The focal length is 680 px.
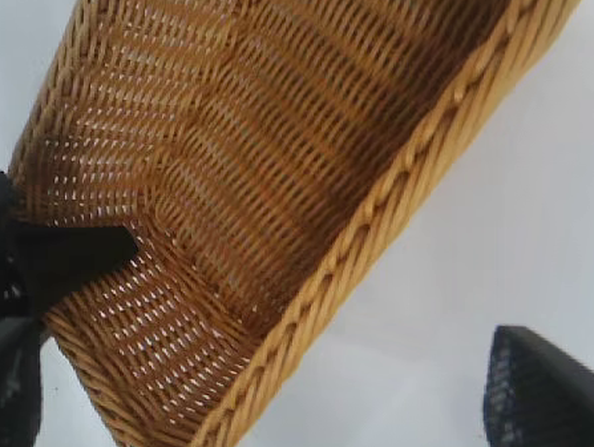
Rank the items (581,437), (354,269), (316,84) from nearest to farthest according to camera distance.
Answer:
(581,437), (354,269), (316,84)

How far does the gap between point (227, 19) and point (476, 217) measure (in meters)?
0.165

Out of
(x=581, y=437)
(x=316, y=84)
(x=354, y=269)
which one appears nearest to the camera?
(x=581, y=437)

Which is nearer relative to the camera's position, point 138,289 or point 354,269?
point 354,269

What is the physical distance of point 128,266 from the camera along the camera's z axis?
373 millimetres

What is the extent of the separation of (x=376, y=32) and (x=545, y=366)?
0.224 m

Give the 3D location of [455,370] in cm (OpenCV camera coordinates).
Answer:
(6.8, 6.4, 30.1)

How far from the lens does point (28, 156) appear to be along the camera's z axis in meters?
0.338

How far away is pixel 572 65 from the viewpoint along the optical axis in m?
0.255

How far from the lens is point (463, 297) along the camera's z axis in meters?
0.294

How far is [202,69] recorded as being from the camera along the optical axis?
36.4 centimetres

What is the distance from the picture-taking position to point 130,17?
32.4cm

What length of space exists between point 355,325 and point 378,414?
43 millimetres

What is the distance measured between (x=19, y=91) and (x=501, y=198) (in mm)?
440

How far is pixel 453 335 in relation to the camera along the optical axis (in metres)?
0.299

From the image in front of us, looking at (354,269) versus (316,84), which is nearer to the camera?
(354,269)

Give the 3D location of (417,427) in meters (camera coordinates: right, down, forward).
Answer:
(0.055, 0.093, 0.317)

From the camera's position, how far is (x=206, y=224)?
0.387 metres

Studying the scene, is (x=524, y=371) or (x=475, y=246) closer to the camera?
(x=524, y=371)

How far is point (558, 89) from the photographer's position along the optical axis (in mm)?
259

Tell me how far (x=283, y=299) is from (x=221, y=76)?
4.99 inches

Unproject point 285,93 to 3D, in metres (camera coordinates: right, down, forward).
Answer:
(-0.006, -0.065, 0.341)

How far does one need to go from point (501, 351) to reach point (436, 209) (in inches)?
7.30
